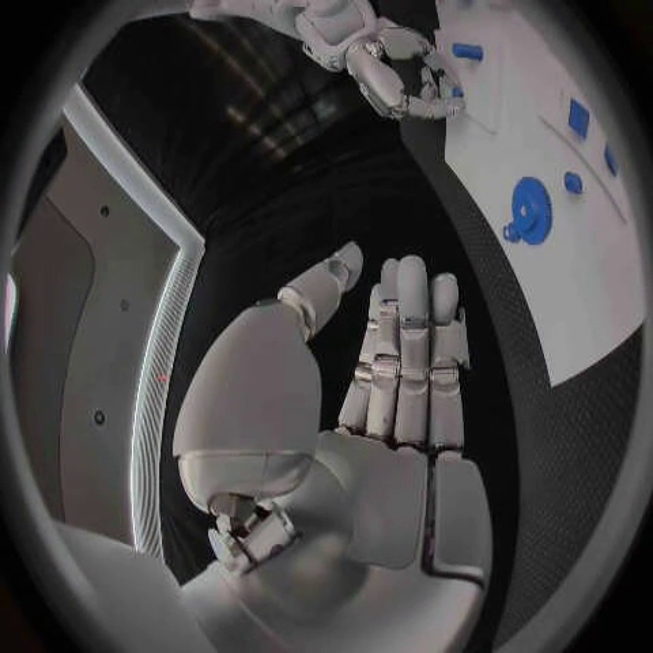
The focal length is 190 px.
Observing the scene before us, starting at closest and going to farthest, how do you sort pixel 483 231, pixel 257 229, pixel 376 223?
pixel 483 231 < pixel 376 223 < pixel 257 229

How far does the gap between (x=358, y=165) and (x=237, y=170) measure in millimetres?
842

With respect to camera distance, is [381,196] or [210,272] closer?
[381,196]

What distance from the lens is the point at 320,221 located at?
929mm

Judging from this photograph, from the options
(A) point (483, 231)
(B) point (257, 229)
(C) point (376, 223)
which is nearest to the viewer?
(A) point (483, 231)

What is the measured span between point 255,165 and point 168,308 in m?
1.045

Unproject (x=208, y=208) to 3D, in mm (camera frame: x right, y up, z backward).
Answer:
(-985, 769, -1202)

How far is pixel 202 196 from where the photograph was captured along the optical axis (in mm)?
1093

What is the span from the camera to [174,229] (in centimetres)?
108.2

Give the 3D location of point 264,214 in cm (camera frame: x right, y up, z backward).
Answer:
(-44.9, 62.4, -114.9)

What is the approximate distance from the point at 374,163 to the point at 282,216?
2.068ft

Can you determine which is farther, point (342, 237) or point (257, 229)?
point (257, 229)

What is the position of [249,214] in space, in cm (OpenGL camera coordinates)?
(-60.6, 68.3, -123.1)

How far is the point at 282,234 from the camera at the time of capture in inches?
39.54

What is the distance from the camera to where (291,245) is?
946mm

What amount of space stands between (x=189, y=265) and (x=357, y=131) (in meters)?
1.473

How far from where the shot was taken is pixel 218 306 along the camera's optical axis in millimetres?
1030

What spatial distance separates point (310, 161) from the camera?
1102 millimetres

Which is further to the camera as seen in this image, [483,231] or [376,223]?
[376,223]

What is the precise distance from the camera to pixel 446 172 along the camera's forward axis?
295 mm

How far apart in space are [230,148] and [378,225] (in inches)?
41.11

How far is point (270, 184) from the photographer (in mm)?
1194

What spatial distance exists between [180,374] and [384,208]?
1.506m
